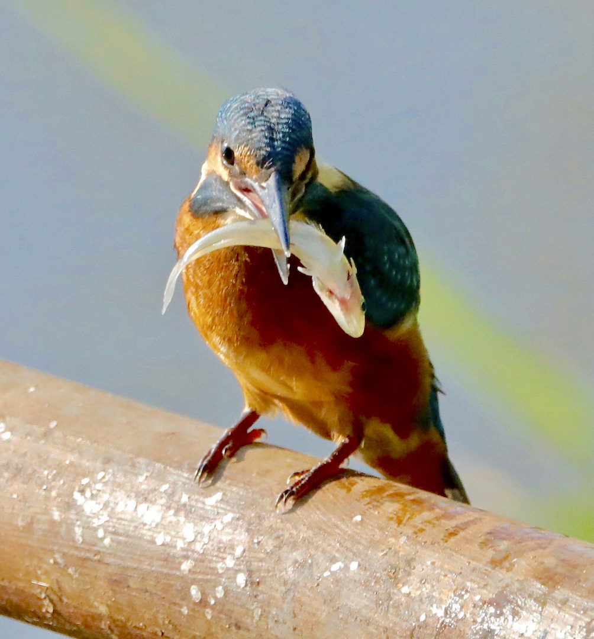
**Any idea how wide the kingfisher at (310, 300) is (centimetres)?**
It's about 5.8 cm across.

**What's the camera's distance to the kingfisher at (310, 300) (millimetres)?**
It's about 338 mm away.

